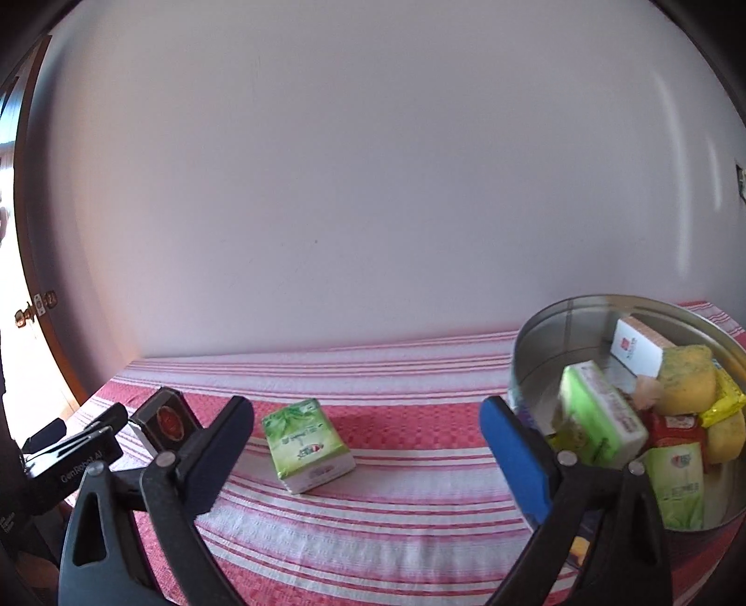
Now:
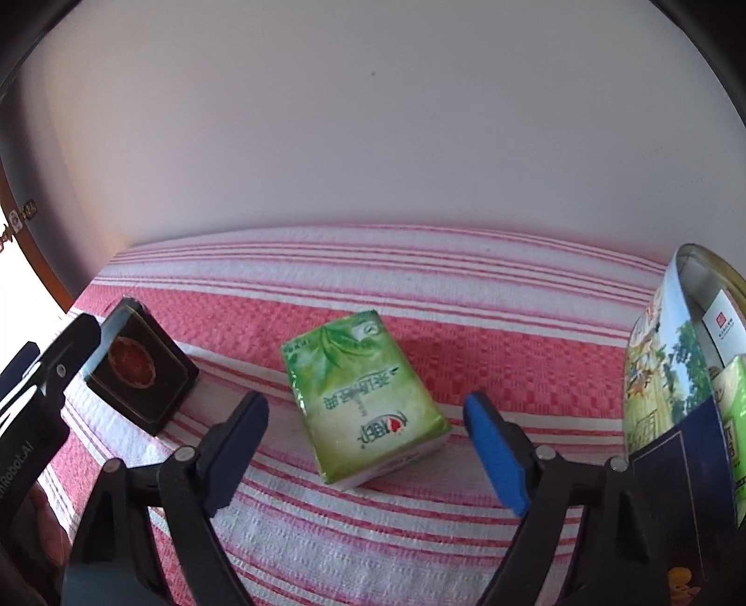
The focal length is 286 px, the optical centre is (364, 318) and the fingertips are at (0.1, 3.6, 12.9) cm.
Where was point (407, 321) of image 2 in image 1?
[341, 407]
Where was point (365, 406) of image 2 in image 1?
[302, 441]
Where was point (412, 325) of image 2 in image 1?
[344, 409]
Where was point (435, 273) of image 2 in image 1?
[363, 377]
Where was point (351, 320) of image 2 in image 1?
[301, 403]
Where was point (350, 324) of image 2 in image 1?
[300, 405]
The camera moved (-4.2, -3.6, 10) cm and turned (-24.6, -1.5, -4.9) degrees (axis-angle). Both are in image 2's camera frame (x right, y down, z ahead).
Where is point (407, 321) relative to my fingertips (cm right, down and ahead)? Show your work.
Match in image 1: (341, 407)
Lens distortion: small
Corrected for the turn = (341, 407) rotated by (24.6, 1.5, 4.9) degrees = (347, 280)
Parallax in x = 347 − 407 = -60 px
Pixels from centre = 347 − 364 = -17 px
Depth = (focal length × move right − pixels from centre × move ahead) / parallax = (286 × (-4.2) − (-17) × 10) / (-60) = (-1201.2 − (-170)) / (-60) = -1031.2 / (-60) = 17.2 cm
Right of the camera = (x − centre x) × depth / focal length = (407 − 364) × 17.2 / 286 = 2.6 cm
Down from the camera = (y − centre y) × depth / focal length = (321 − 318) × 17.2 / 286 = 0.2 cm
Offset = (right, down, depth) − fingertips = (2.6, 0.2, 17.2) − (0.1, 3.6, 12.9) = (2.5, -3.4, 4.3) cm
If I closed now, would that point be between the fingertips? no
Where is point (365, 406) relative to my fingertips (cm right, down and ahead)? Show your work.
Match in image 1: (302, 441)
Lens distortion: too large to triangulate
Estimated depth ≈ 10.6 cm
Right of the camera = (x − centre x) × depth / focal length = (365 − 364) × 10.6 / 286 = 0.0 cm
Down from the camera = (y − centre y) × depth / focal length = (406 − 318) × 10.6 / 286 = 3.3 cm
Offset = (right, down, depth) − fingertips = (0.0, 3.3, 10.6) − (0.1, 3.6, 12.9) = (-0.1, -0.3, -2.3) cm
If I closed now, would that point be between the fingertips? yes
